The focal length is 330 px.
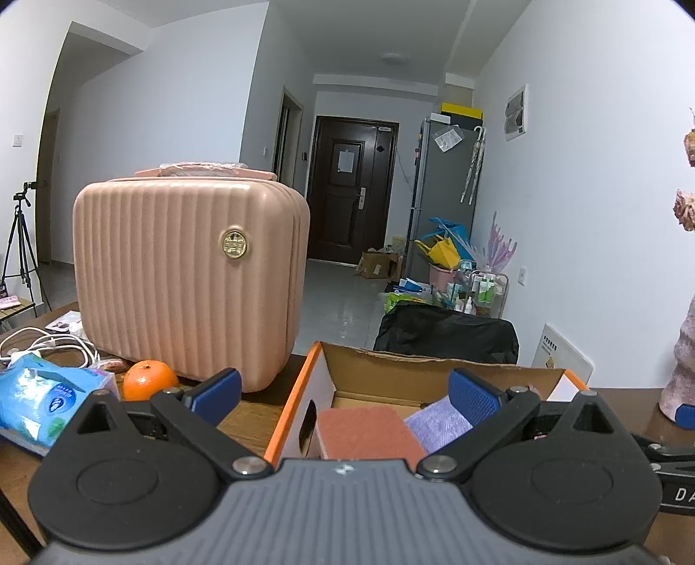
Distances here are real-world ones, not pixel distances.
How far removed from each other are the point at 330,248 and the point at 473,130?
8.894ft

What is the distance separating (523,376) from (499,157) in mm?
2206

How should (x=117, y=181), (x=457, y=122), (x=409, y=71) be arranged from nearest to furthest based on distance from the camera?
(x=117, y=181) < (x=457, y=122) < (x=409, y=71)

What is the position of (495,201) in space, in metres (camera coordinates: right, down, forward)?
(1.089, -0.656, 2.134)

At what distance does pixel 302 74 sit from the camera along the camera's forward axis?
3.26 meters

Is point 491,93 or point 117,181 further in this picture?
point 491,93

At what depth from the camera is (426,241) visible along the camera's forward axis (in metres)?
2.58

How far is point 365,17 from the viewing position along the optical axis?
2121 mm

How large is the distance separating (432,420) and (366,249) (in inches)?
173.04

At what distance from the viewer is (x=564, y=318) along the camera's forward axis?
110.1 centimetres

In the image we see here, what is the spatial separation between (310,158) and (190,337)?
14.556 feet

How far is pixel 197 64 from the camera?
2.08 metres

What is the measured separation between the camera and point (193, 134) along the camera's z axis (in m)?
2.26

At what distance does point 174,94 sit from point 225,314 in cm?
289.5

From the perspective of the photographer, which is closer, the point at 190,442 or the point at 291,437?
the point at 190,442

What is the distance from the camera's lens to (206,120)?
222.2 centimetres

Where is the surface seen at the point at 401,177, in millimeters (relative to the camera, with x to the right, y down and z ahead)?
(761, -1572, 4264)

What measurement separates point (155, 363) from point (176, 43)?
3.23 metres

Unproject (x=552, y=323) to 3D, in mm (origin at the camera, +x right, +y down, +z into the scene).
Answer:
(891, 140, 1199)

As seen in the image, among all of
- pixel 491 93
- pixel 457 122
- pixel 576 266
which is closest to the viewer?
pixel 576 266

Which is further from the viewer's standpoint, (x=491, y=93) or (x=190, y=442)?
(x=491, y=93)

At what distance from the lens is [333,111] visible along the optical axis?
4067 mm

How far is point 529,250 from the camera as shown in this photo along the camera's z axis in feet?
5.01
